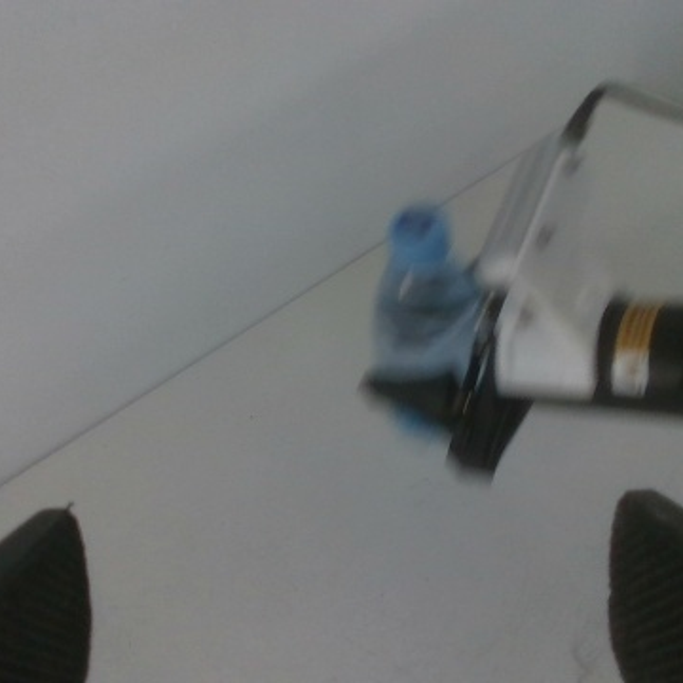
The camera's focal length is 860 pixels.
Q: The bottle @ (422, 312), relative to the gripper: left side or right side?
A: right
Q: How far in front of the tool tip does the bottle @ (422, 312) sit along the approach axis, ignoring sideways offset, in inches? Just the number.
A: 11.5
